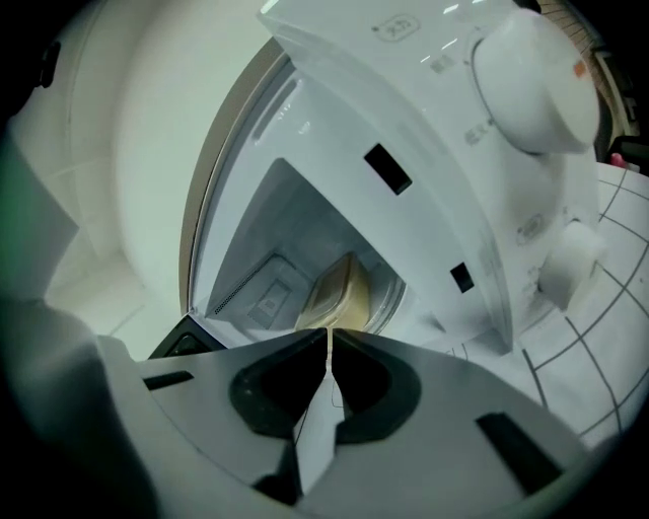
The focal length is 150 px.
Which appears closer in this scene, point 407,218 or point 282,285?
point 407,218

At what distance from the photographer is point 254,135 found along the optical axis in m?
0.064

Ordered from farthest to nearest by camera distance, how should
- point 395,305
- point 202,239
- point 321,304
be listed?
point 321,304, point 395,305, point 202,239

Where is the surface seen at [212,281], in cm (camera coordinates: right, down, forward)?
(-12.1, 2.6, 13.8)

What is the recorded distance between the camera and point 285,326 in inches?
12.73

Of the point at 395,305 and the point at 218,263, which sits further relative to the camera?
the point at 395,305

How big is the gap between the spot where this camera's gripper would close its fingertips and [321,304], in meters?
0.095

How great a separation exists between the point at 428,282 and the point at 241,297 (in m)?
0.316

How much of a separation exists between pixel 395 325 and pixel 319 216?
0.283 metres

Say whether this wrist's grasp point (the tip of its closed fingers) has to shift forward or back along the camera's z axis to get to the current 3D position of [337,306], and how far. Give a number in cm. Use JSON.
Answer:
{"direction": "forward", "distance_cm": 6.6}

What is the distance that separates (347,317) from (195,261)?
176 millimetres

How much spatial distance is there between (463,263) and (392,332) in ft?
0.357

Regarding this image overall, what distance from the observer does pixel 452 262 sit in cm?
7.3

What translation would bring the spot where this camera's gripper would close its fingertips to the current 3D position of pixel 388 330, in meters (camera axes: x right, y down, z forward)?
(0.074, 0.029, 0.045)

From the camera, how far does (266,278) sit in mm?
363

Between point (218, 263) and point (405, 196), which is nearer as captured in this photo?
point (405, 196)

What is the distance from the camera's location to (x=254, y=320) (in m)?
0.288

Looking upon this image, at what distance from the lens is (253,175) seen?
0.247ft

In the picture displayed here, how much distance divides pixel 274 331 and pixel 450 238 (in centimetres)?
34.5

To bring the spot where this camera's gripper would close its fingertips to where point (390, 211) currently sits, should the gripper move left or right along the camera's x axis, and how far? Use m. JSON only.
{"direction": "right", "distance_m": 0.038}

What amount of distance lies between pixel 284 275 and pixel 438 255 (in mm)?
389

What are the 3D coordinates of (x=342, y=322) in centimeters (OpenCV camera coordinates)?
(1.7, 7.8, 17.2)

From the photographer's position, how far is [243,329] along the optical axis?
0.818ft

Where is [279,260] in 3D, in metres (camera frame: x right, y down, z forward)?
(-0.133, 0.010, 0.411)

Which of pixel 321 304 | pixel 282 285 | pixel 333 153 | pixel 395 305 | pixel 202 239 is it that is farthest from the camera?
pixel 282 285

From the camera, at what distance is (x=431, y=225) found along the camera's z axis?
6.7 cm

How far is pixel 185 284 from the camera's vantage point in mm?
152
